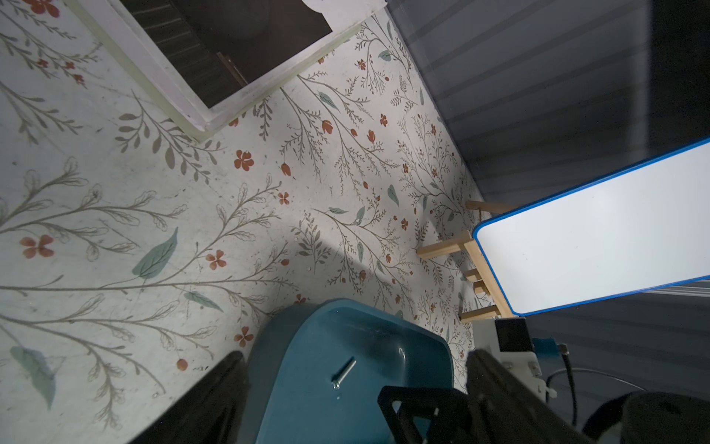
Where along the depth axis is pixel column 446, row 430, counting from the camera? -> ~17.5 cm
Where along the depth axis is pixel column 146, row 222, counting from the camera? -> ~16.2 cm
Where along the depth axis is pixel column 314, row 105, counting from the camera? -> ~26.5 cm
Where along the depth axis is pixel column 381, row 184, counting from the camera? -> ~33.3 cm
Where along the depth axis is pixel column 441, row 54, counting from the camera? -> ~43.2 cm
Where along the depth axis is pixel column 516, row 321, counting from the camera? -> ~21.5 cm
